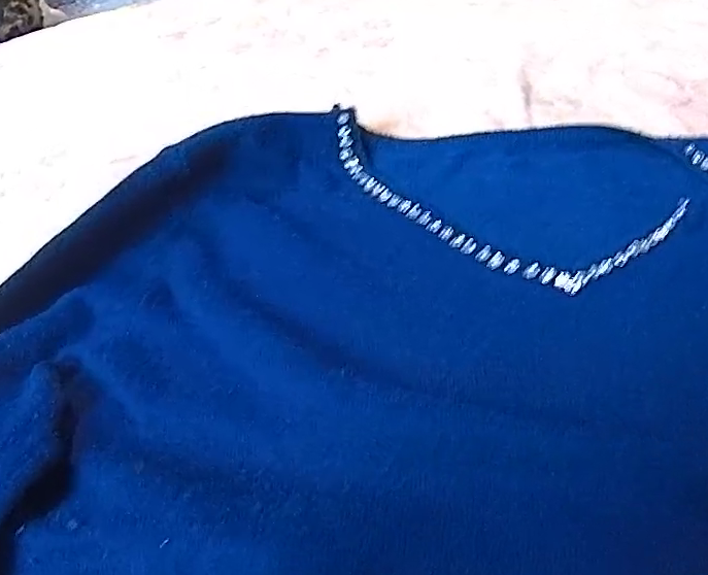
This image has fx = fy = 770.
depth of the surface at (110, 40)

About 26.2 in

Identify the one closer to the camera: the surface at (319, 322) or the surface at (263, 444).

The surface at (263, 444)

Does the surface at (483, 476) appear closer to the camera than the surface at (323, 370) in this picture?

Yes

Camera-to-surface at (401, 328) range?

About 11.0 in

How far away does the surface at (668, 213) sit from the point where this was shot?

About 12.6 in

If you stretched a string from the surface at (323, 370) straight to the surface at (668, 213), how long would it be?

About 6.8 in

